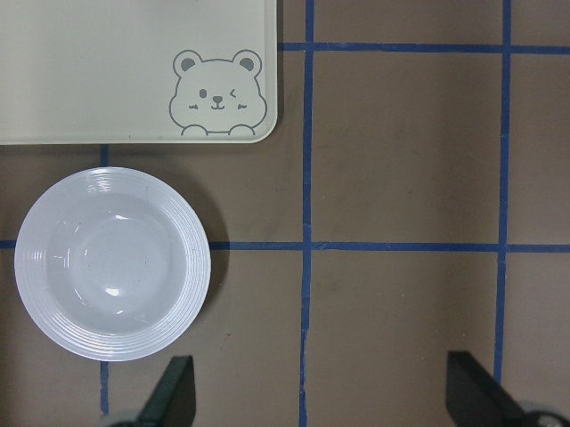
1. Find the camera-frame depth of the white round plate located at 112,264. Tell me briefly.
Looks like 500 millimetres.
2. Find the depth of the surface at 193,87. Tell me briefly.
Looks like 496 millimetres.
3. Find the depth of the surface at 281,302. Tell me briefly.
Looks like 508 millimetres.
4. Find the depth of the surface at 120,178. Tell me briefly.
Looks like 471 millimetres.
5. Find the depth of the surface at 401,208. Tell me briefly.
Looks like 505 millimetres.
